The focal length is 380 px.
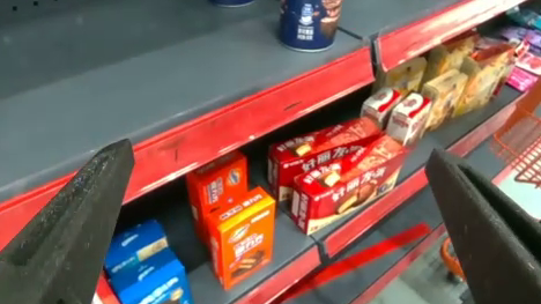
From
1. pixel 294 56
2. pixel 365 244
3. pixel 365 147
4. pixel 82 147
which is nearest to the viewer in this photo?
pixel 82 147

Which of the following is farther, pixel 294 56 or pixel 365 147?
pixel 365 147

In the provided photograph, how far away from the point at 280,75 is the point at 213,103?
0.084 m

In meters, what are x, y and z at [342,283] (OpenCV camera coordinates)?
(0.205, 0.374, 1.057)

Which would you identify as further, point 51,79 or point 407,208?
point 407,208

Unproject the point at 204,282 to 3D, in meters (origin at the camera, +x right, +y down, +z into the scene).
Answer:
(-0.119, 0.235, 0.659)

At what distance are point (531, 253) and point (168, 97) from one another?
32.4cm

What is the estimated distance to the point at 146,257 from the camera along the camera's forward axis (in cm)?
55.3

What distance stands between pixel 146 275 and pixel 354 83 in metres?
0.386

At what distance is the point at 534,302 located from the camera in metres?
0.079

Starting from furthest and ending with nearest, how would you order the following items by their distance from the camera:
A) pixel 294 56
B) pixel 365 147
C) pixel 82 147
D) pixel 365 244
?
pixel 365 244, pixel 365 147, pixel 294 56, pixel 82 147

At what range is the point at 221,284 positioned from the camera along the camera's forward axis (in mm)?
662

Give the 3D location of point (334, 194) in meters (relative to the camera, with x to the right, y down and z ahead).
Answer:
(0.121, 0.082, 0.717)

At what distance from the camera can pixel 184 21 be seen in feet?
1.552

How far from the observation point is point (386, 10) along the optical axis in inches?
20.28

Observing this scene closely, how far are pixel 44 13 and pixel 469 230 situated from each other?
52.2 cm

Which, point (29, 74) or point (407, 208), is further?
point (407, 208)

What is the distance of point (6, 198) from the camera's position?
267 mm

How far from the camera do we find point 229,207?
1.954ft

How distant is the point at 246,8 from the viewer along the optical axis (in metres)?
0.513

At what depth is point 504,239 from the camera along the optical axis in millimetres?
90

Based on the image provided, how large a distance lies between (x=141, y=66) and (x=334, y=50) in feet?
0.702

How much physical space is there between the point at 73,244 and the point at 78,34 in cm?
42.1
